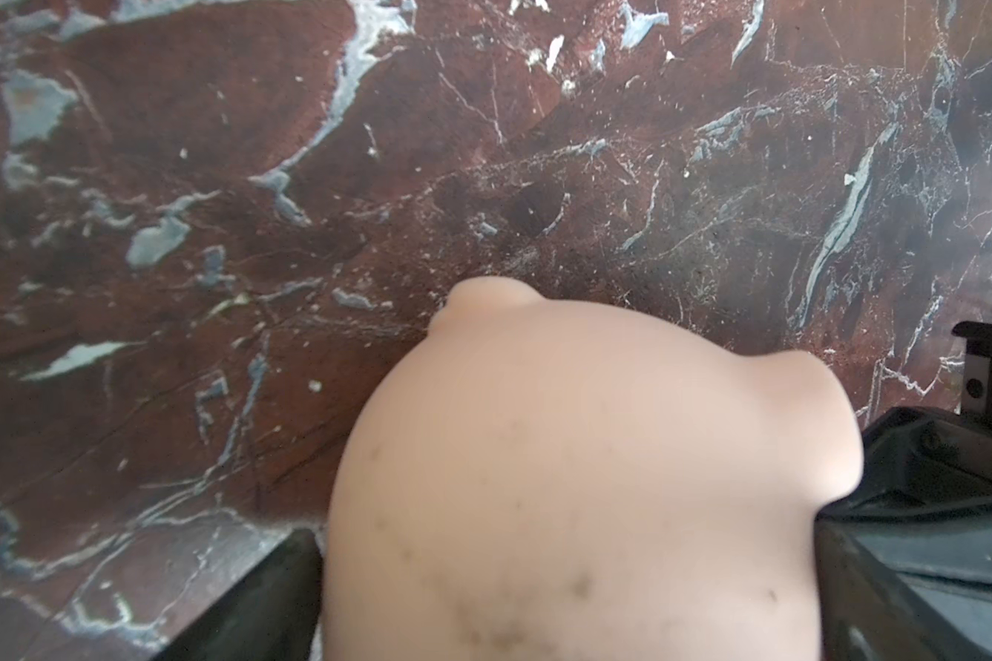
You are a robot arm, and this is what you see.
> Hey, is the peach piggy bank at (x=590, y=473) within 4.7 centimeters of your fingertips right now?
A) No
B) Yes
B)
